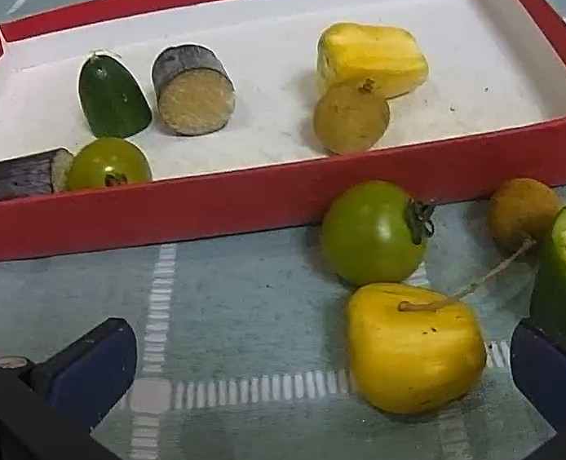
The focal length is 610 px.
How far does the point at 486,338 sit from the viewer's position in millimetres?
185

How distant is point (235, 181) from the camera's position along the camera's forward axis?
208 mm

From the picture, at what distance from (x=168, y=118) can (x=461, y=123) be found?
0.131 meters

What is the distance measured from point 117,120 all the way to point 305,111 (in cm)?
8.9

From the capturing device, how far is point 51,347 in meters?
0.208

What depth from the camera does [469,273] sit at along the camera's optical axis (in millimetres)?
204

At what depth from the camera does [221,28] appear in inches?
14.03

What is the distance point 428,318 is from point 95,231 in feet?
0.423

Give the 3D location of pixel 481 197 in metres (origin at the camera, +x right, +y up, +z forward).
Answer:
(0.075, 0.012, 0.223)

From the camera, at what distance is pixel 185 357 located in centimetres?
19.8

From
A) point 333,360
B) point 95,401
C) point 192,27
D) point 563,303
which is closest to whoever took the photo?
point 95,401

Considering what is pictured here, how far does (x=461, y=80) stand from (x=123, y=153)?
16.4cm

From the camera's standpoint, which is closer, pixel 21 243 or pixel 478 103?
pixel 21 243

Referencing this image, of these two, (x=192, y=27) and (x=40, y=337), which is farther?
(x=192, y=27)

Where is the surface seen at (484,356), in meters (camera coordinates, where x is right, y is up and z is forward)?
(0.056, -0.036, 0.164)

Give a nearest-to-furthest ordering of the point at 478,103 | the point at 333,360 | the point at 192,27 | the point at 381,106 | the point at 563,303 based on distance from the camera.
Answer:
1. the point at 563,303
2. the point at 333,360
3. the point at 381,106
4. the point at 478,103
5. the point at 192,27

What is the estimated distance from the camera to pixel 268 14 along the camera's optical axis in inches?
13.92

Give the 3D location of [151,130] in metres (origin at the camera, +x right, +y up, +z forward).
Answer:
(-0.064, 0.047, 0.289)

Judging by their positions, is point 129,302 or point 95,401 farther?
point 129,302

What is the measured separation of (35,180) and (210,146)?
8.5cm

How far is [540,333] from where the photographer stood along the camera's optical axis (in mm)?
113

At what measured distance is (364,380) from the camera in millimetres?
166

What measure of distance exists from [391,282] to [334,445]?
0.183ft
